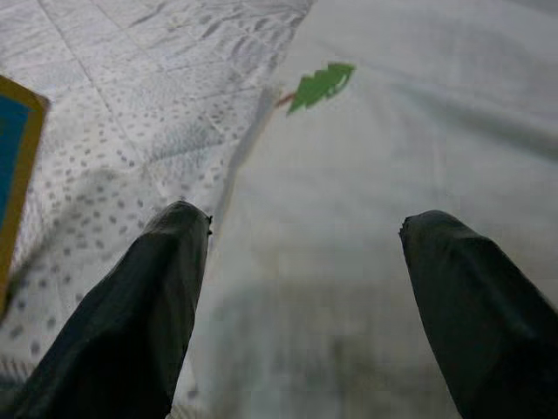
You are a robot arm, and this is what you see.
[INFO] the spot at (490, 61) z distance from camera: 16.6 cm
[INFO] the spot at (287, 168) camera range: 18.4 cm
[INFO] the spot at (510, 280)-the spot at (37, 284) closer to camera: the spot at (510, 280)
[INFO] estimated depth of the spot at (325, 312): 15.4 cm
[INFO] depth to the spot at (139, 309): 6.0 cm
